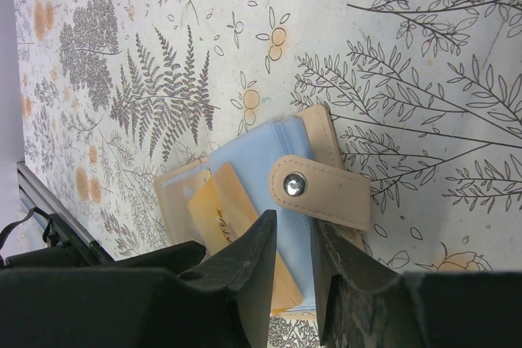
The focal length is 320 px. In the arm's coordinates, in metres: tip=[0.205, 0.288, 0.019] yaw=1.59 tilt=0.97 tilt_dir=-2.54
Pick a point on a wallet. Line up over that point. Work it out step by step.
Wallet: pixel (288, 147)
Where the gripper would land: (303, 215)
Gap right in the image ≈ -0.007 m
Gap up in the image ≈ 0.033 m
Image right, in the arm's axes = (cos(yaw), sin(yaw)) = (cos(1.59), sin(1.59)) = (-0.019, 1.000)
Image up, in the arm's axes = (-sin(yaw), cos(yaw)) = (-1.000, -0.019)
Move = gap right × image right + gap up × image up = -0.007 × (-0.019, 1.000) + 0.033 × (-1.000, -0.019) = (-0.033, -0.008) m
New position = tip + move = (0.205, 0.288) + (-0.033, -0.008) = (0.172, 0.280) m
Length of the move = √((-0.033)² + (-0.008)²) = 0.034 m
Lined up before the move (within 0.02 m)? 0.034 ≥ 0.02, so no
